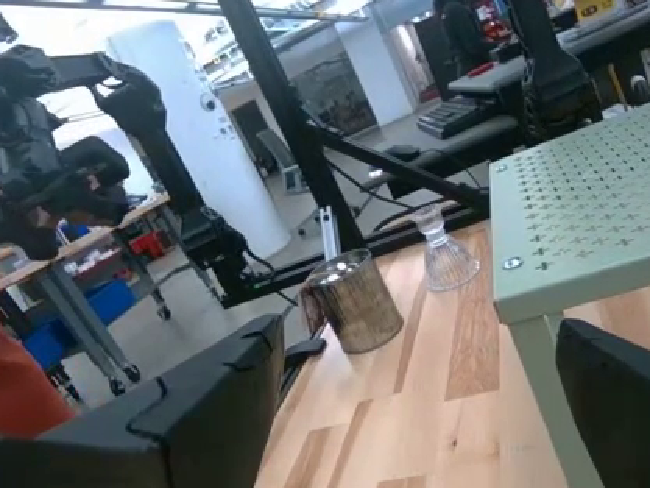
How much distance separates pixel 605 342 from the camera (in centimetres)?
8.6

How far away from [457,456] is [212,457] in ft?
1.006

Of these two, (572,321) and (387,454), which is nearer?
(572,321)

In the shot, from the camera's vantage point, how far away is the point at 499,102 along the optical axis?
104.7 centimetres

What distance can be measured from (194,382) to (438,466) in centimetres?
30.8

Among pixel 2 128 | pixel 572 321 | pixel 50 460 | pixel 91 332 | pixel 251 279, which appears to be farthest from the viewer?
pixel 91 332

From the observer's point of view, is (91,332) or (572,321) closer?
(572,321)

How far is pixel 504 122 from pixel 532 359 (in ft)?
3.110

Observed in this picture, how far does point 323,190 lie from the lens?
0.786 metres

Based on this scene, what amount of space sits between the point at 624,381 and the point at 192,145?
369.6 cm

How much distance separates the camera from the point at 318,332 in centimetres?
62.8

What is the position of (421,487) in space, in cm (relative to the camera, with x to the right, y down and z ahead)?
(6.4, 16.1, 32.8)

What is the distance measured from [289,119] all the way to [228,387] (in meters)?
0.711

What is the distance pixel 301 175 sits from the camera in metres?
0.793

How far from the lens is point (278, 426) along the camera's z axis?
48.5 centimetres

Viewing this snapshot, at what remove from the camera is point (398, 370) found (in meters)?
0.474

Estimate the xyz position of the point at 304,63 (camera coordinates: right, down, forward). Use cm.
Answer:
(-15.4, -145.8, 414.3)

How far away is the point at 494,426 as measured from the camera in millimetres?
345

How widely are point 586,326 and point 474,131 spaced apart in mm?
1044

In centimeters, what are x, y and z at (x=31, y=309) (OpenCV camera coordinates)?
(-151.4, 34.1, 277.4)

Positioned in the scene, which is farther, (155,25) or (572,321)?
(155,25)

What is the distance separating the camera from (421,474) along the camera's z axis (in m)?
0.338

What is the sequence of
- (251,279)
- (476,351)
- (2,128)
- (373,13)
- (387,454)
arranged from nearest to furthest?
1. (387,454)
2. (476,351)
3. (2,128)
4. (251,279)
5. (373,13)
